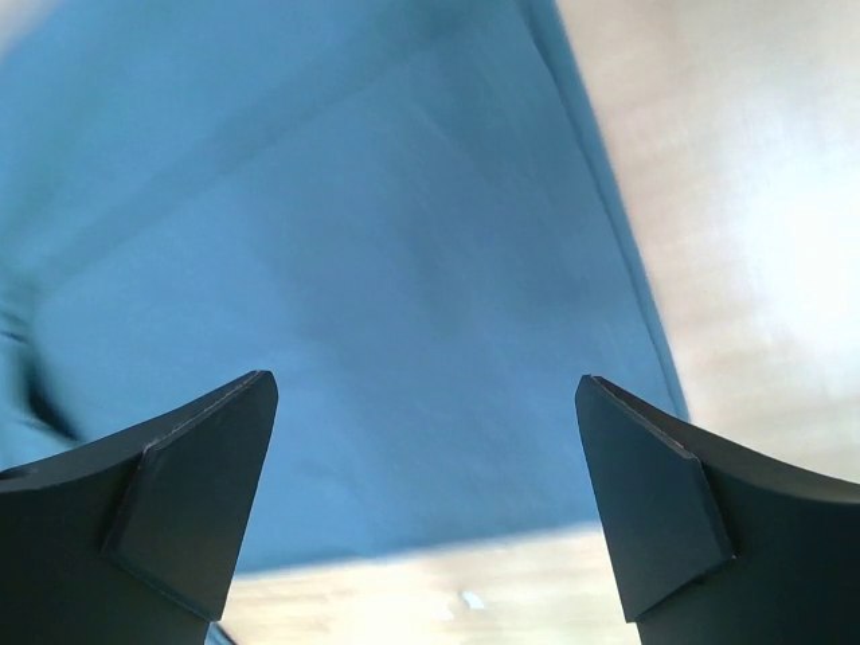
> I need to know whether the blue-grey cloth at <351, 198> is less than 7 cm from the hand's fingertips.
no
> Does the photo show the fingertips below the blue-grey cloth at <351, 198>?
yes
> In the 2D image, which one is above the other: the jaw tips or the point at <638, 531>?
the jaw tips
